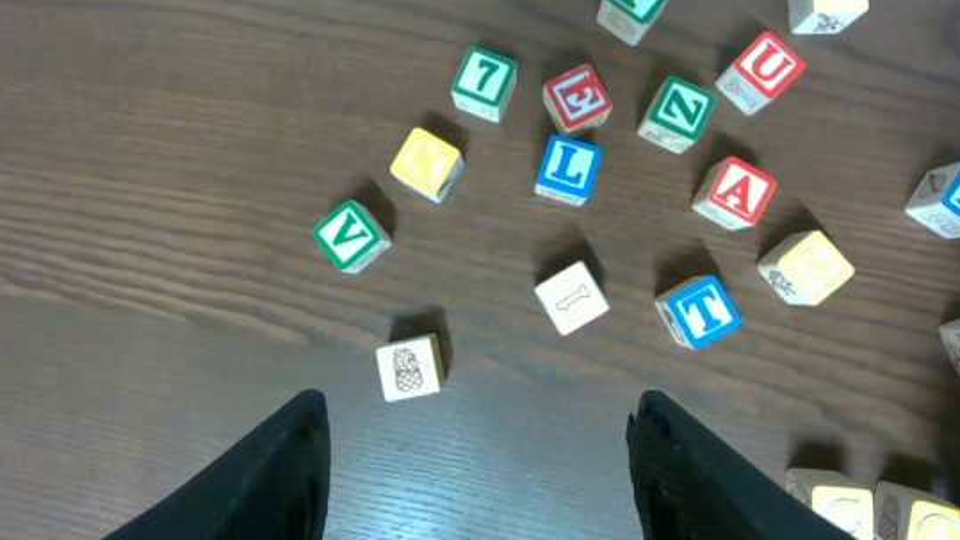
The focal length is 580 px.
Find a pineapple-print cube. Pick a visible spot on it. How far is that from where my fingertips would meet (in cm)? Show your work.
Where the fingertips would meet: pixel (468, 425), depth ≈ 9.5 cm
Pineapple-print cube: pixel (412, 373), depth ≈ 31.3 cm
Ahead = object depth − fingertip depth = 31.3 − 9.5 = 21.8 cm
Right of the fingertips ≈ -3.3 cm
Down from the fingertips ≈ 4.9 cm
Total distance = √(ahead² + right² + down²) = √(21.8² + (-3.3)² + 4.9²) = 22.6 cm
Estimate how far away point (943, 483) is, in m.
0.318
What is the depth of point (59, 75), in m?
0.381
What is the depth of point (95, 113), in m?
0.376
